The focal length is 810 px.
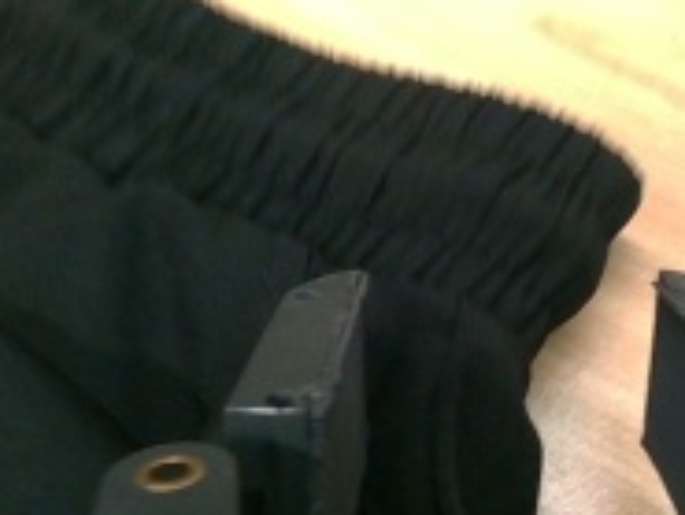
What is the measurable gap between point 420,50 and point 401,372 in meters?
0.085

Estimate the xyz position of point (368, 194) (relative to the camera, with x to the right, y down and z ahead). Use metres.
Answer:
(0.006, -0.012, 0.162)

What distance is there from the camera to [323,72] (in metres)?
0.180

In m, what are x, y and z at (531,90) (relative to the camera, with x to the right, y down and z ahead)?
(0.041, -0.036, 0.173)

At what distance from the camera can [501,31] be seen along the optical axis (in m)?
0.182

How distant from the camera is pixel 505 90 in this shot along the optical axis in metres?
0.175

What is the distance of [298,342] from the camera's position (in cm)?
8.5

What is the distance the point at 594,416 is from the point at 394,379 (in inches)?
1.31

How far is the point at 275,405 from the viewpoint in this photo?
0.243ft

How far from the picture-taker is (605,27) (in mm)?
177

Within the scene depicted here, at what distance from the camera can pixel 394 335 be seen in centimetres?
13.8

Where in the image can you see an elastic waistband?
(401, 157)

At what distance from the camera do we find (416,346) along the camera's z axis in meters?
0.135

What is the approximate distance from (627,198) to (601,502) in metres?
0.057

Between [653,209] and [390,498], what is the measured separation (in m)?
0.081
